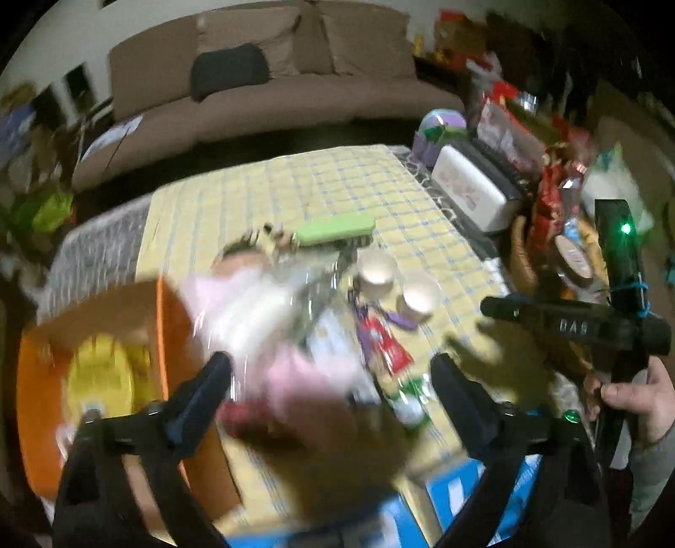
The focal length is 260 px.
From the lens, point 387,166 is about 50 cm away.
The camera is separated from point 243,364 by 17 cm.
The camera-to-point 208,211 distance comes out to 41 cm.
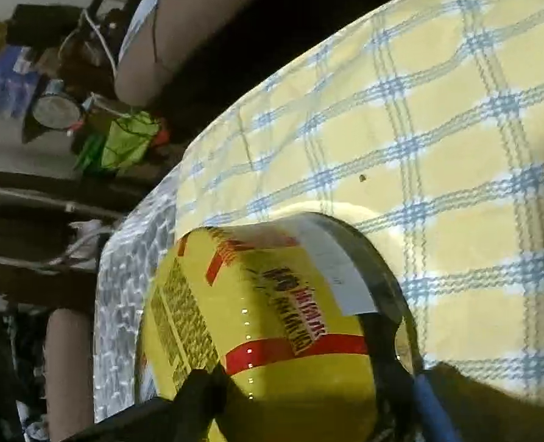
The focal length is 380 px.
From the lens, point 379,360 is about 10 cm away.
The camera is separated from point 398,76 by 14 cm.
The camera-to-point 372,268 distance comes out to 12 cm.
